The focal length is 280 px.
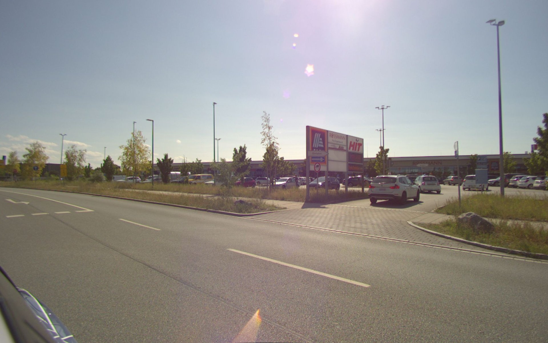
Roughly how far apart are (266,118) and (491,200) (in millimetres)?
14797

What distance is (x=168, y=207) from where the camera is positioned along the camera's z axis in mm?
14637

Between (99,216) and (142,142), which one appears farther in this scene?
(142,142)

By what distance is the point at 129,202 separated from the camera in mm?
17635

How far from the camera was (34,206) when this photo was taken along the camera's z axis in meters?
13.9

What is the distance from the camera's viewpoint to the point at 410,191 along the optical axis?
15.6 m

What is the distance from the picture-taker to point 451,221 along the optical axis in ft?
28.8

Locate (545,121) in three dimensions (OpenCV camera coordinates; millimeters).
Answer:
(14688, -2541, 15164)

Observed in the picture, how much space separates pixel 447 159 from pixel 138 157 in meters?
65.1

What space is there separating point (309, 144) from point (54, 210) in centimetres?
1360

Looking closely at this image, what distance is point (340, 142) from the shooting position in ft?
68.7

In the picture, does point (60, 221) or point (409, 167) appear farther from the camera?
point (409, 167)

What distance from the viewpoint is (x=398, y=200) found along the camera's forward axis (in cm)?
1449

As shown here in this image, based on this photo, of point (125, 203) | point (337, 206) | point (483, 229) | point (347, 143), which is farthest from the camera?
point (347, 143)

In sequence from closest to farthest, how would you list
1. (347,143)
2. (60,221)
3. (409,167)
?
(60,221), (347,143), (409,167)

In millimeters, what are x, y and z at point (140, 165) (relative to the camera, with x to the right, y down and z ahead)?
(-16164, -606, 35681)

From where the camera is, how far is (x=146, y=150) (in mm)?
36156

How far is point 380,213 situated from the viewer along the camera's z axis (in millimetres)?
11831

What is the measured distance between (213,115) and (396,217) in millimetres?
28941

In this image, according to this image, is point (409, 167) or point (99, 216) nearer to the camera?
point (99, 216)

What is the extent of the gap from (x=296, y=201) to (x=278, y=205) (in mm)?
2091

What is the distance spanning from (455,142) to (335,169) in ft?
29.8

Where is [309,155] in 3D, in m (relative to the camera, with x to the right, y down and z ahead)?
(2.34, -0.87, 16.59)
